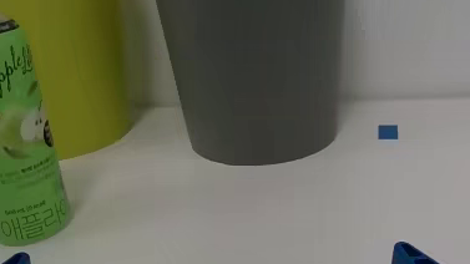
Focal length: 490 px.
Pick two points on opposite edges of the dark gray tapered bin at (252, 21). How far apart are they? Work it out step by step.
Real size ≈ 16.2 cm
Edge pixels: (167, 43), (341, 23)
Apparent size = √((341 − 167)² + (43 − 23)²) = 175 px
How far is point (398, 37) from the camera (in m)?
0.57
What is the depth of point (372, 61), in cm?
58.5
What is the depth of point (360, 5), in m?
0.56
